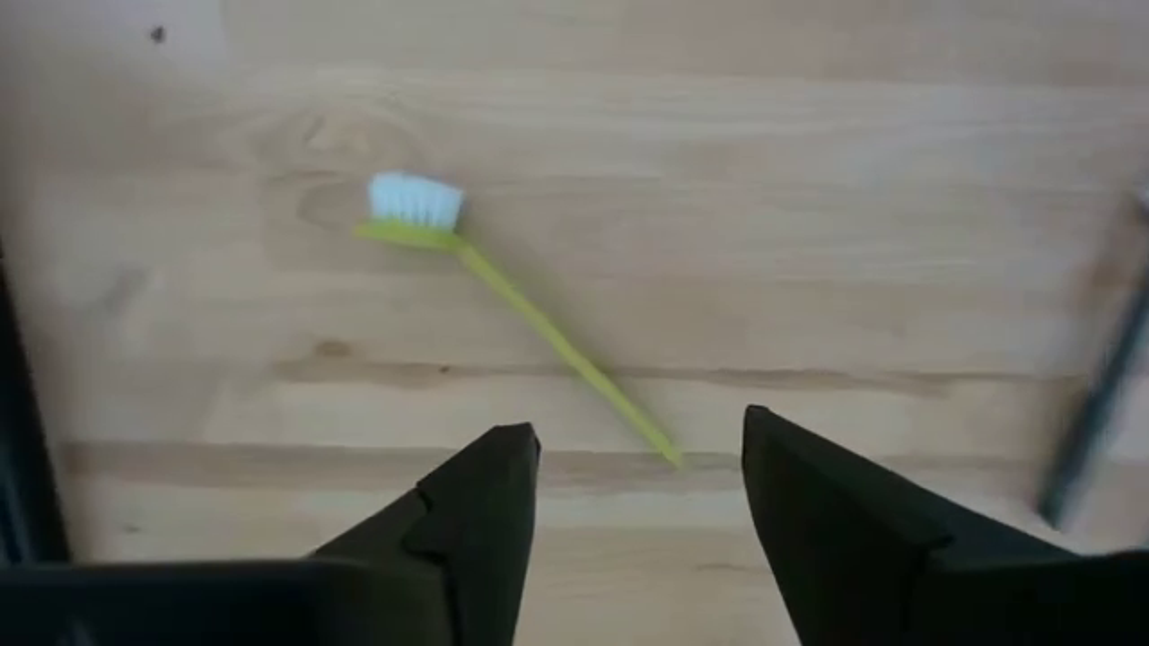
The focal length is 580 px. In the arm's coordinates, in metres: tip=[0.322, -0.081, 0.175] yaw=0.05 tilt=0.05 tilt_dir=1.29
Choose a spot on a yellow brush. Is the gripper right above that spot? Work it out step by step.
Yellow brush: at (512, 295)
Going straight down, the gripper lands at: (594, 255)
Error right in the picture ≈ -0.042 m
Error up in the picture ≈ -0.019 m
Picture right, in the arm's axes = (cos(yaw), sin(yaw)) = (cos(0.05), sin(0.05)) = (0.999, 0.050)
Picture up, in the arm's axes = (-sin(yaw), cos(yaw)) = (-0.050, 0.999)
Move = error right × picture right + error up × picture up = -0.042 × (0.999, 0.050) + (-0.019) × (-0.050, 0.999) = (-0.041, -0.021) m
Goal = tip + move = (0.322, -0.081) + (-0.041, -0.021) = (0.281, -0.102) m
Length of the move = √((-0.041)² + (-0.021)²) = 0.046 m
Lined up (within 0.02 m)? 0.046 ≥ 0.02, so no
